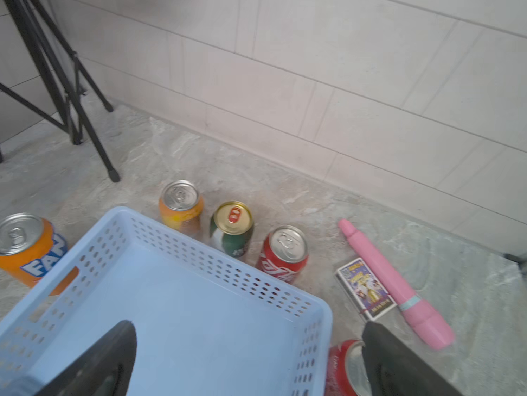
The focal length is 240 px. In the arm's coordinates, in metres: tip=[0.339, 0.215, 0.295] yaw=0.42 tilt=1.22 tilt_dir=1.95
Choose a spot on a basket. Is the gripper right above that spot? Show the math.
Basket: pixel (234, 333)
Spot straight below the gripper: below the image
Error right in the image ≈ 0.009 m
Error up in the image ≈ 0.074 m
Image right, in the arm's axes = (cos(yaw), sin(yaw)) = (cos(0.42), sin(0.42)) = (0.913, 0.408)
Image up, in the arm's axes = (-sin(yaw), cos(yaw)) = (-0.408, 0.913)
Move = error right × image right + error up × image up = 0.009 × (0.913, 0.408) + 0.074 × (-0.408, 0.913) = (-0.022, 0.071) m
New position = tip + move = (0.339, 0.215) + (-0.022, 0.071) = (0.317, 0.286) m
Length of the move = √((-0.022)² + 0.071²) = 0.074 m
Lined up (within 0.02 m)? 0.074 ≥ 0.02, so no
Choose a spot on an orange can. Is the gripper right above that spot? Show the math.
Orange can: pixel (25, 247)
Spot straight below the gripper: below the image
Error right in the image ≈ -0.240 m
Error up in the image ≈ 0.116 m
Image right, in the arm's axes = (cos(yaw), sin(yaw)) = (cos(0.42), sin(0.42)) = (0.913, 0.408)
Image up, in the arm's axes = (-sin(yaw), cos(yaw)) = (-0.408, 0.913)
Move = error right × image right + error up × image up = -0.240 × (0.913, 0.408) + 0.116 × (-0.408, 0.913) = (-0.266, 0.008) m
New position = tip + move = (0.339, 0.215) + (-0.266, 0.008) = (0.073, 0.223) m
Length of the move = √((-0.266)² + 0.008²) = 0.266 m
Lined up (within 0.02 m)? 0.266 ≥ 0.02, so no
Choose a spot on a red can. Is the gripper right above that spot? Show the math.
Red can: pixel (283, 258)
Spot straight below the gripper: below the image
Error right in the image ≈ 0.062 m
Error up in the image ≈ 0.128 m
Image right, in the arm's axes = (cos(yaw), sin(yaw)) = (cos(0.42), sin(0.42)) = (0.913, 0.408)
Image up, in the arm's axes = (-sin(yaw), cos(yaw)) = (-0.408, 0.913)
Move = error right × image right + error up × image up = 0.062 × (0.913, 0.408) + 0.128 × (-0.408, 0.913) = (0.004, 0.142) m
New position = tip + move = (0.339, 0.215) + (0.004, 0.142) = (0.343, 0.357) m
Length of the move = √(0.004² + 0.142²) = 0.142 m
Lined up (within 0.02 m)? 0.142 ≥ 0.02, so no
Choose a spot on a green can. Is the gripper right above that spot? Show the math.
Green can: pixel (231, 222)
Spot straight below the gripper: below the image
Error right in the image ≈ -0.007 m
Error up in the image ≈ 0.174 m
Image right, in the arm's axes = (cos(yaw), sin(yaw)) = (cos(0.42), sin(0.42)) = (0.913, 0.408)
Image up, in the arm's axes = (-sin(yaw), cos(yaw)) = (-0.408, 0.913)
Move = error right × image right + error up × image up = -0.007 × (0.913, 0.408) + 0.174 × (-0.408, 0.913) = (-0.077, 0.156) m
New position = tip + move = (0.339, 0.215) + (-0.077, 0.156) = (0.262, 0.371) m
Length of the move = √((-0.077)² + 0.156²) = 0.174 m
Lined up (within 0.02 m)? 0.174 ≥ 0.02, so no
